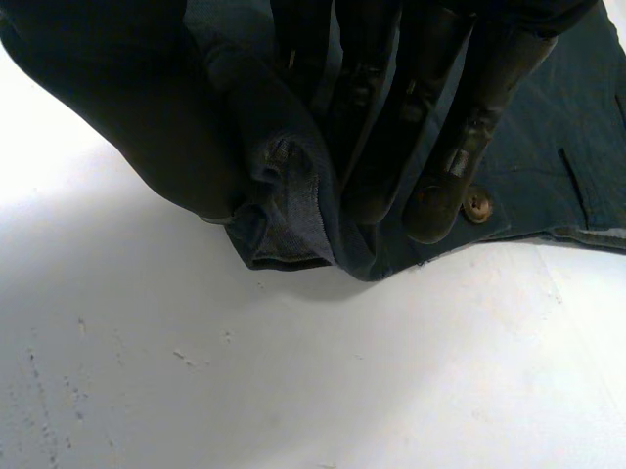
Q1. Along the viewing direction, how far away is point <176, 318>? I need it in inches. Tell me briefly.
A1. The z-distance from the camera to point <176, 318> is 5.4 in.

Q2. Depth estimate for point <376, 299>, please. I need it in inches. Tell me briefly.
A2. In this image, the depth of point <376, 299> is roughly 6.6 in.

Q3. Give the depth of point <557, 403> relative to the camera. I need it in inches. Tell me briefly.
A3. The range from the camera to point <557, 403> is 7.4 in.

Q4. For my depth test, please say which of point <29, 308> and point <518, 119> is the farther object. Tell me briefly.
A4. Of point <29, 308> and point <518, 119>, the more remote from the camera is point <518, 119>.

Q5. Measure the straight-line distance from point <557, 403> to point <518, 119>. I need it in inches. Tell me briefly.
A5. The Euclidean distance from point <557, 403> to point <518, 119> measures 6.6 in.

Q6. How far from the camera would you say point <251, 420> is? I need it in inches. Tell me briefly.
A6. The camera is separated from point <251, 420> by 5.3 in.

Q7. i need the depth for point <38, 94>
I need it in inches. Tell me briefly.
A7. In this image, the depth of point <38, 94> is roughly 6.0 in.

